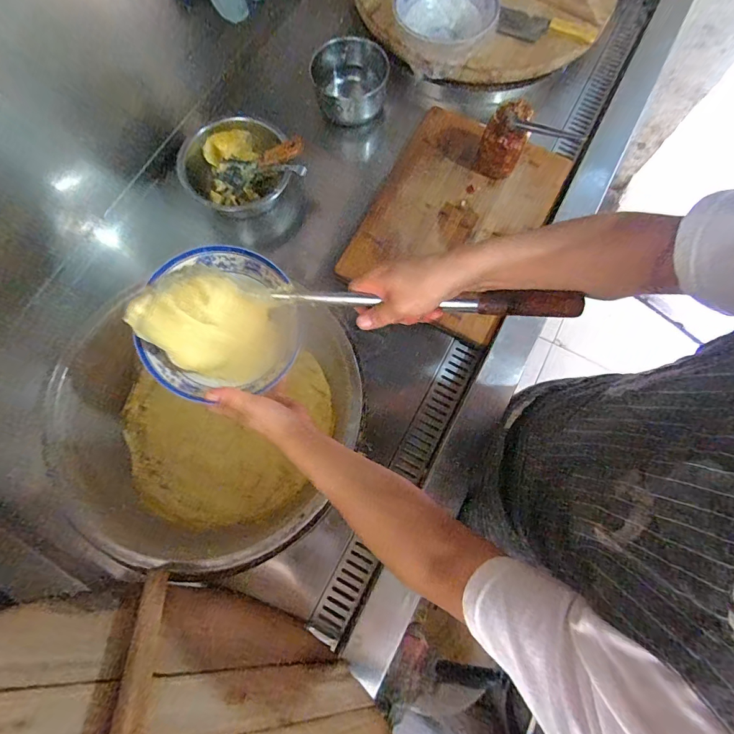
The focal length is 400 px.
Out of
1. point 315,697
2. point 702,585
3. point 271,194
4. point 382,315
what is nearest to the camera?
point 702,585

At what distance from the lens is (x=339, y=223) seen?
0.91 m

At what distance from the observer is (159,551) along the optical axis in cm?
61.6

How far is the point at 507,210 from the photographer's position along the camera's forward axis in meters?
0.78

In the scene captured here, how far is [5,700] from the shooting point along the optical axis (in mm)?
382

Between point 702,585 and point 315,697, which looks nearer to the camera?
point 702,585

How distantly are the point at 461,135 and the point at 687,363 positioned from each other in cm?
69.8

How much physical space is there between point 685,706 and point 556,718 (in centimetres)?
8.3

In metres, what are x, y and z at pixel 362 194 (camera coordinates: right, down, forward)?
(-0.009, -0.378, 0.876)

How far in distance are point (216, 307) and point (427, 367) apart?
0.39 metres

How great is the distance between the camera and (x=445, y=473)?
0.63 meters

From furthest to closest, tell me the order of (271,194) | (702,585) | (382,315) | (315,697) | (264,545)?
(271,194) > (264,545) > (315,697) > (382,315) > (702,585)

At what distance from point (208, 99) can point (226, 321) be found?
68.6 cm

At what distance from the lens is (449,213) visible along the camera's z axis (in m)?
0.77

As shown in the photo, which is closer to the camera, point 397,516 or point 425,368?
point 397,516

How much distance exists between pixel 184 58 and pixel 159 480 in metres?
0.83

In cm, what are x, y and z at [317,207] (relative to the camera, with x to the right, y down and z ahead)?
(-10.8, -35.1, 87.7)

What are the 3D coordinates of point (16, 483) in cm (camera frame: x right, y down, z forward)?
(-58.8, 19.5, 67.0)

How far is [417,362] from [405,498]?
0.33 meters

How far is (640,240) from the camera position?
0.36m

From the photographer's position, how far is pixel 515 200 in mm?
783

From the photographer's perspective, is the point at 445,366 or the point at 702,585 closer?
the point at 702,585

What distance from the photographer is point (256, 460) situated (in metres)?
0.81
